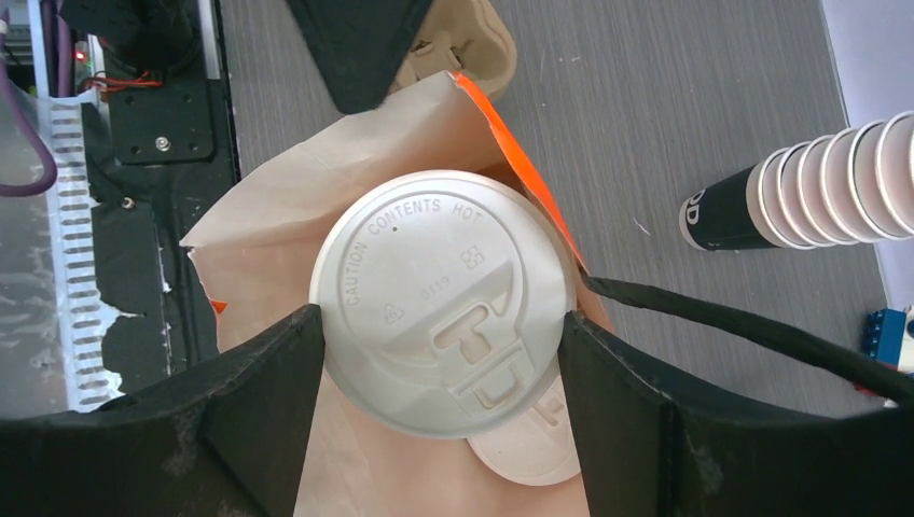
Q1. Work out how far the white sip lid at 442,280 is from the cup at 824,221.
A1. ~35.0 centimetres

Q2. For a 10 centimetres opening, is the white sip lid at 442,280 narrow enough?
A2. yes

